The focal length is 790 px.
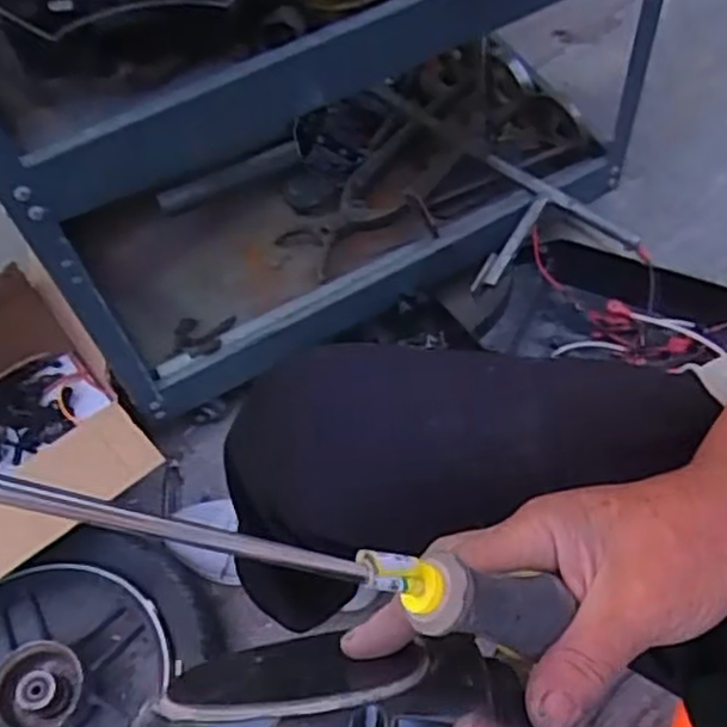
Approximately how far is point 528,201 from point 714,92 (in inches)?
18.71

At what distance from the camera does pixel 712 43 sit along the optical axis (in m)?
1.340

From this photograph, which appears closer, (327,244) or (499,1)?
(499,1)

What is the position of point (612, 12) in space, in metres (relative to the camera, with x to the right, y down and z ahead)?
(0.417, -0.570, 1.395)

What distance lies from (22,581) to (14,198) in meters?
0.443

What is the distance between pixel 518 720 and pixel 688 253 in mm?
990

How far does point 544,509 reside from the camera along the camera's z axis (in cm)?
29.4

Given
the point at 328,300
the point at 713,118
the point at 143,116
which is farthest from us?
the point at 713,118

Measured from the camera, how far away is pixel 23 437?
101.5cm

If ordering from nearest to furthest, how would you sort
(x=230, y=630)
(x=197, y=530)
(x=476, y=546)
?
(x=197, y=530) < (x=476, y=546) < (x=230, y=630)

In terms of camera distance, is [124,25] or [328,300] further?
[328,300]

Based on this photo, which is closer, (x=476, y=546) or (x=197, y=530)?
(x=197, y=530)

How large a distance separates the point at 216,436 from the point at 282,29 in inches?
18.94

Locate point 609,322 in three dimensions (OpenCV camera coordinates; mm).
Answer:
(323, -49, 1040)

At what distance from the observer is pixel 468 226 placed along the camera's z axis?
3.311 feet

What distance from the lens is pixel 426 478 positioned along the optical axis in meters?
0.437

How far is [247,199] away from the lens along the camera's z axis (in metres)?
1.135

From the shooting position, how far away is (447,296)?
40.63 inches

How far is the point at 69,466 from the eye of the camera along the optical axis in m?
0.864

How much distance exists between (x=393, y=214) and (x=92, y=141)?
481 mm

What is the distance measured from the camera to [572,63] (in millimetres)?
1372

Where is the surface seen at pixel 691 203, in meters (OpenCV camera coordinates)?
(0.465, -0.220, 1.141)

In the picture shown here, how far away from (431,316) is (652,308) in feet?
0.932
